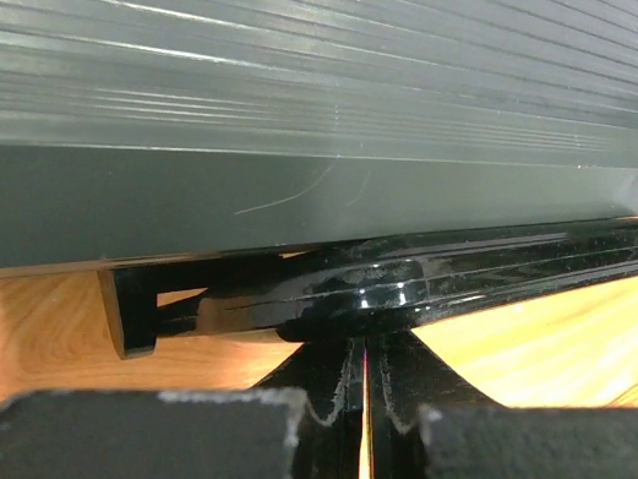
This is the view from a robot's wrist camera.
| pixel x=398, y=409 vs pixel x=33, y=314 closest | Pixel x=398, y=409 |
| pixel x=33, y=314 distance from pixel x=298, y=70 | 106 millimeters |
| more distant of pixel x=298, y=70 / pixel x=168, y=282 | Pixel x=168, y=282 |
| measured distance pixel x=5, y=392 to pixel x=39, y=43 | 110 millimeters |
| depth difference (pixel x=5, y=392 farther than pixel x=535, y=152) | 35 millimeters |
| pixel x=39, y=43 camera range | 57 millimeters |
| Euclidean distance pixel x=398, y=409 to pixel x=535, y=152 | 62 millimeters |
